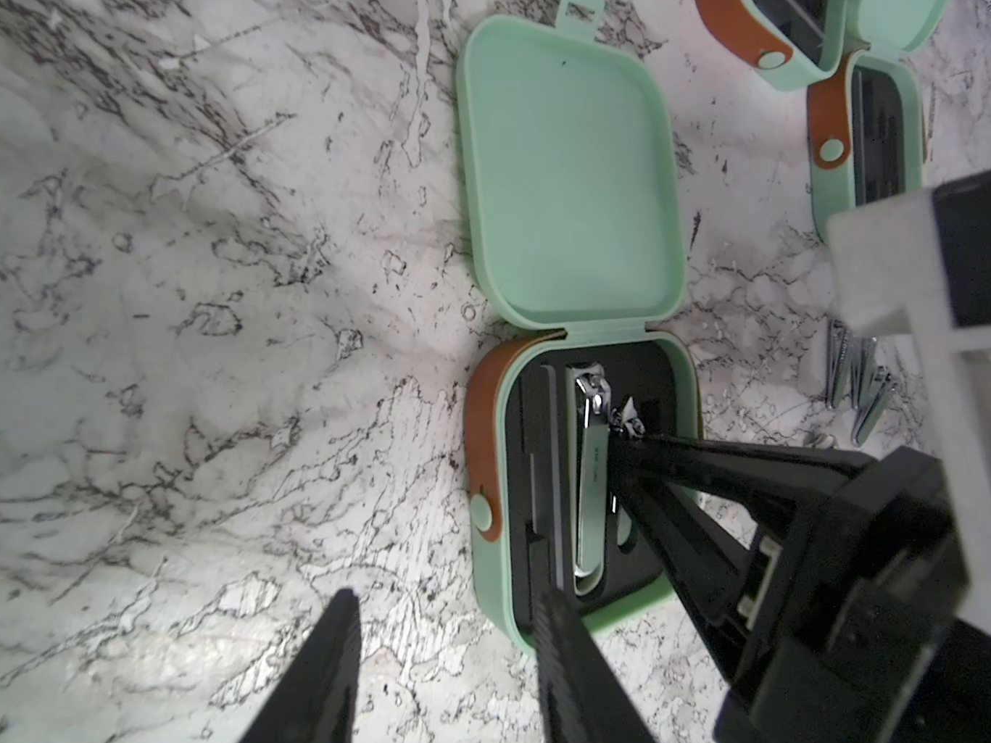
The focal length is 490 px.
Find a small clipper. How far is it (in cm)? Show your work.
Location: (591, 394)
Endpoints: (588, 365), (593, 588)
Span in the image = √((593 - 588)² + (588 - 365)²) = 223 px
Real span ≈ 8.1 cm
Distance = focal length · real span / span in the image = 490 · 8.1 / 223 = 17.8 cm
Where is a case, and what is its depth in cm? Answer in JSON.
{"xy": [562, 104], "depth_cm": 19.2}
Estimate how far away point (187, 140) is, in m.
0.13
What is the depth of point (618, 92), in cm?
20.7
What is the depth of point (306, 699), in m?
0.07
